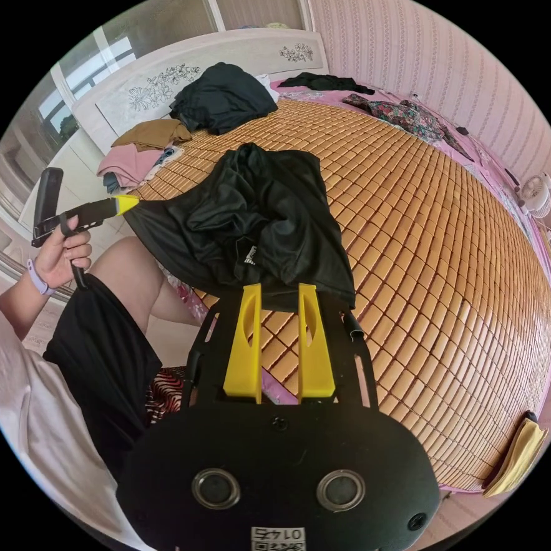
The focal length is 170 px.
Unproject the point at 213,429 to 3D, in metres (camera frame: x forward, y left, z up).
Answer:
(0.038, 0.019, -0.046)

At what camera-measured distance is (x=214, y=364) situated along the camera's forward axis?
65 mm

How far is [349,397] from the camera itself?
5.1 cm

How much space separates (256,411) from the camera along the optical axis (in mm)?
44

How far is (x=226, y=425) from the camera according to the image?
4.0 centimetres

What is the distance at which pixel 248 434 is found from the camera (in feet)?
0.124

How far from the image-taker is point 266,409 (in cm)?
4.5

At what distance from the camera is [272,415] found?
0.043 m

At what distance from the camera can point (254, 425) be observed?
4.0cm

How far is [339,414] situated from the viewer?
1.64 inches
